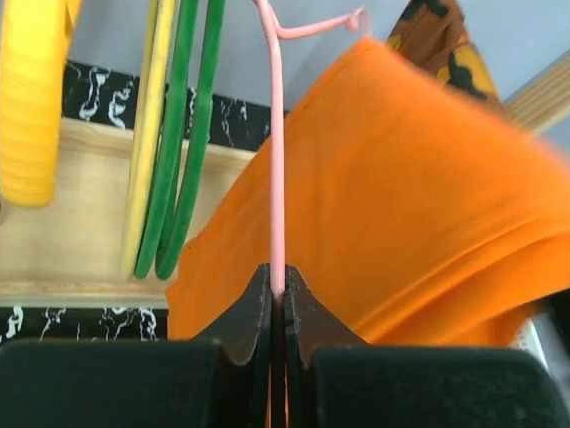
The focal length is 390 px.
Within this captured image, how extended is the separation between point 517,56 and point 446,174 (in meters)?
0.72

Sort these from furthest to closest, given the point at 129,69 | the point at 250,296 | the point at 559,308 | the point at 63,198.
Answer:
1. the point at 129,69
2. the point at 63,198
3. the point at 559,308
4. the point at 250,296

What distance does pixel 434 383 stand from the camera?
3.2 cm

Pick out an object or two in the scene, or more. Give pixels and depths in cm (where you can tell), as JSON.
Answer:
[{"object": "trousers", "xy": [415, 203], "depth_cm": 16.7}, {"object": "pink wire", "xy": [276, 163]}]

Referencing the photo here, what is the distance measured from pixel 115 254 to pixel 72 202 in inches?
3.56

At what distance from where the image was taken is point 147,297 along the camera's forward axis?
45.6 cm

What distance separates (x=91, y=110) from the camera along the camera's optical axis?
59.1 centimetres

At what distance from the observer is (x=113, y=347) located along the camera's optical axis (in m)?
0.03

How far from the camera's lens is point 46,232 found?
0.48m

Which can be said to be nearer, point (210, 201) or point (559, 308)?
point (559, 308)

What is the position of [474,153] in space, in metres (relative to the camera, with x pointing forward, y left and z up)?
(0.158, -0.077, 0.025)

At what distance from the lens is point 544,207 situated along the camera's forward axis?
0.422 ft

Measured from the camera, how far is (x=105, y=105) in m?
0.61

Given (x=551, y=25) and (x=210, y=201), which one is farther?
(x=551, y=25)

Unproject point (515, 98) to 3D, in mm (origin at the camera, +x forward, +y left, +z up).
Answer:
(421, -250, 125)

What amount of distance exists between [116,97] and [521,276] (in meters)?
0.64

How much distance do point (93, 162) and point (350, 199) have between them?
466 mm

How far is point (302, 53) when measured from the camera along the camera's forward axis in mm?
663
